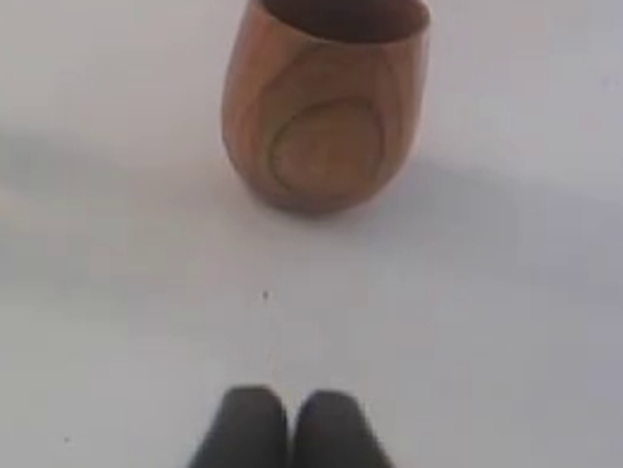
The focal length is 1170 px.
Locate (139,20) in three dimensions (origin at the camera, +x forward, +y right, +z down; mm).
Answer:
(612, -90, -112)

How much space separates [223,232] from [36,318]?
89 millimetres

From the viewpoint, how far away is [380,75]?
0.43 metres

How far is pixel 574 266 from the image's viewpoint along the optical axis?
0.48m

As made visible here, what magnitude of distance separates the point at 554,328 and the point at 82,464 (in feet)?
0.62

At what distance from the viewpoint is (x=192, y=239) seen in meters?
0.46

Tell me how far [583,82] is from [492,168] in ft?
0.40

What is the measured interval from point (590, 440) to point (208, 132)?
8.67 inches

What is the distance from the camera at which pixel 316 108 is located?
434 millimetres

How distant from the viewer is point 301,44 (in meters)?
0.42

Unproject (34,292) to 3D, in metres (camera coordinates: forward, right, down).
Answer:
(0.416, -0.098, 0.021)

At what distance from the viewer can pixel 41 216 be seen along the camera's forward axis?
17.86 inches

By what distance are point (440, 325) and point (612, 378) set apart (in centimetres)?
6.3

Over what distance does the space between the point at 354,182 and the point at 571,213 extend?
0.11 meters

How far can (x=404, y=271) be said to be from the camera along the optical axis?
463 mm

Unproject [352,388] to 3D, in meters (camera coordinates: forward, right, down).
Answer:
(0.402, 0.014, 0.052)

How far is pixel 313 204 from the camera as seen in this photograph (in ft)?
1.53

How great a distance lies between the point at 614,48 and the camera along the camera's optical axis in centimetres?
67.7
